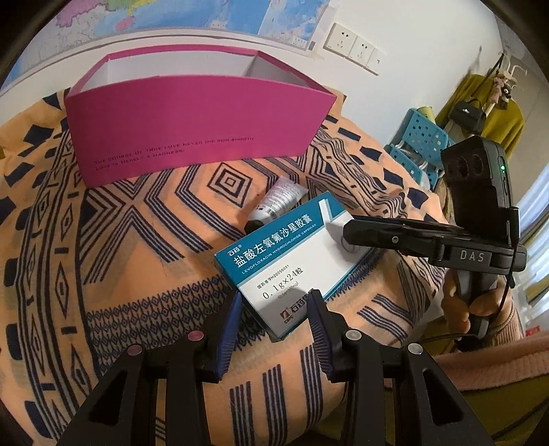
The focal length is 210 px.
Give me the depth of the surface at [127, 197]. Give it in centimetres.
16.1
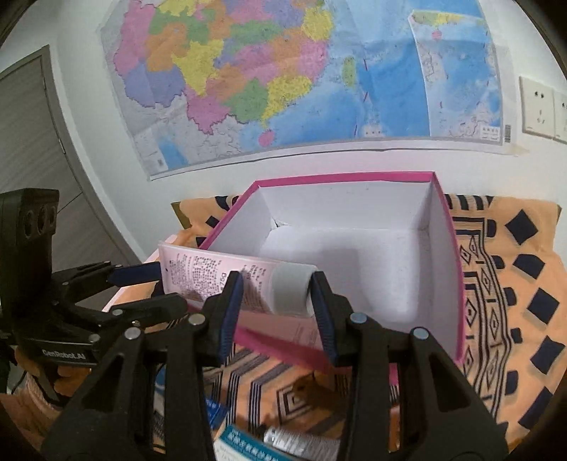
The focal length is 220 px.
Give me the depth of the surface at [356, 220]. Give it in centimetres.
33.8
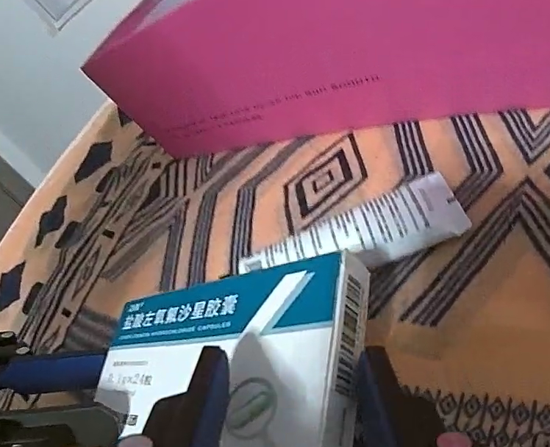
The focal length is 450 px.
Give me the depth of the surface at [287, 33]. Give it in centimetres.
20.1
